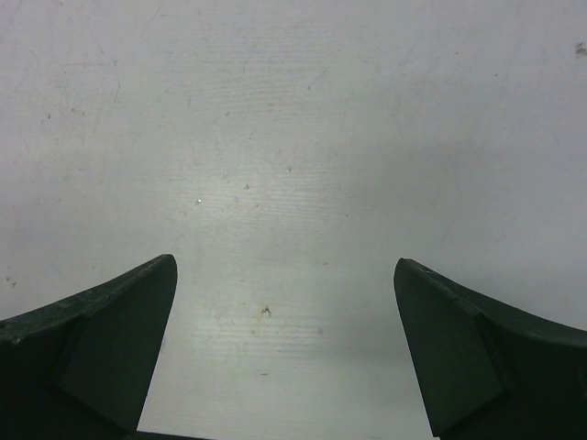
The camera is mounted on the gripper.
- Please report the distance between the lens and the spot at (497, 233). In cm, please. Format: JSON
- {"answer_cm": 27.1}
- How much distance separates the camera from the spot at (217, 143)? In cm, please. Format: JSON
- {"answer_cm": 30.2}
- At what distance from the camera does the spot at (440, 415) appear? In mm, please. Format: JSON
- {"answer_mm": 104}
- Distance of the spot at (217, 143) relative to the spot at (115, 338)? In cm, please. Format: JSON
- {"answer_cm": 22.7}
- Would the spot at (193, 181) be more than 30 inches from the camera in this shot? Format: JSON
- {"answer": false}
